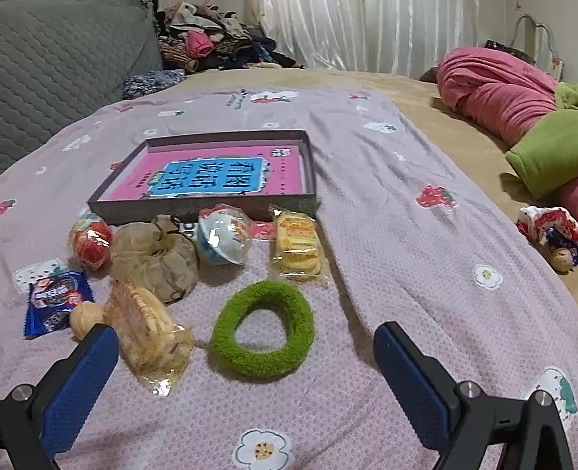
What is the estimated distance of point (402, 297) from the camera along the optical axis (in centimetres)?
24.8

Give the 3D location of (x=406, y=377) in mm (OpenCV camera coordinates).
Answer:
(38, 44, 85)

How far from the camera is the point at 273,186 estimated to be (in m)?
0.417

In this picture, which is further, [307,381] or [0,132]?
[0,132]

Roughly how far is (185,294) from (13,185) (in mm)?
541

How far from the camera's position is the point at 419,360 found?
3.28 inches

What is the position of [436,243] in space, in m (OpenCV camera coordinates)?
(0.163, 0.009, 0.309)

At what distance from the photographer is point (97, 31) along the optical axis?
3.053 ft

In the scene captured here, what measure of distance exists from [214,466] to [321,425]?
7.0 centimetres

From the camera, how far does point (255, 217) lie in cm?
36.0

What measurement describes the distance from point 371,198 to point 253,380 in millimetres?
281

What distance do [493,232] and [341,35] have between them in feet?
8.226

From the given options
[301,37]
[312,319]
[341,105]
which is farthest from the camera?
[301,37]

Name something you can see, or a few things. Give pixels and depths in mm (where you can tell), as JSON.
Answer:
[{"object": "beige scrunchie", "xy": [156, 257], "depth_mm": 251}, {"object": "blue cookie packet", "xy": [56, 302], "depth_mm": 214}, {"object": "red egg-shaped snack", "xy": [91, 245], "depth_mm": 253}, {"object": "green hair ring", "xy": [263, 327]}, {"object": "small doll", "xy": [553, 235]}, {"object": "shallow dark tray", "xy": [201, 210]}]

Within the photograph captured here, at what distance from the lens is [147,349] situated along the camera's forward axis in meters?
0.170

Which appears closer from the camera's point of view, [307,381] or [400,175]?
[307,381]

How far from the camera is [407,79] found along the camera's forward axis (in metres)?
1.409

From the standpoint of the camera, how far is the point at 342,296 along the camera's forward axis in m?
0.253
